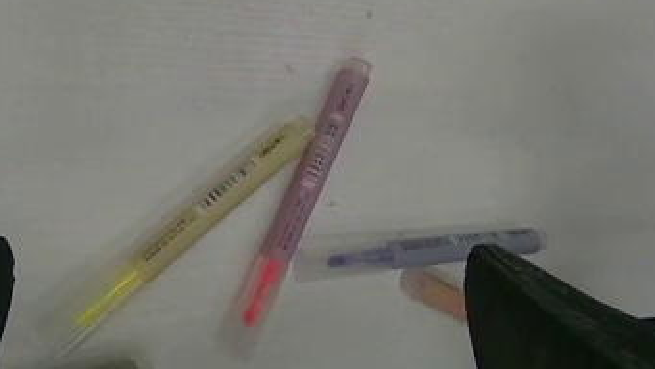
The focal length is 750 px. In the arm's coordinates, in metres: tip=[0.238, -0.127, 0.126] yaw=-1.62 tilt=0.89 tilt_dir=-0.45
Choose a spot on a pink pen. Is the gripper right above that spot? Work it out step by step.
Pink pen: pixel (271, 264)
Spot straight below the gripper: (98, 195)
Gap right in the picture: about 0.061 m
Gap up in the picture: about -0.027 m
Picture right, in the arm's axes = (cos(yaw), sin(yaw)) = (cos(-1.62), sin(-1.62)) = (-0.049, -0.999)
Picture up, in the arm's axes = (-sin(yaw), cos(yaw)) = (0.999, -0.049)
Move = gap right * picture right + gap up * picture up = 0.061 * (-0.049, -0.999) + (-0.027) * (0.999, -0.049) = (-0.030, -0.060) m
Target = tip + move = (0.238, -0.127) + (-0.030, -0.060) = (0.208, -0.187) m
Distance to move = sqrt((-0.030)^2 + (-0.060)^2) = 0.067 m
Lined up (within 0.02 m)? 0.067 >= 0.02, so no
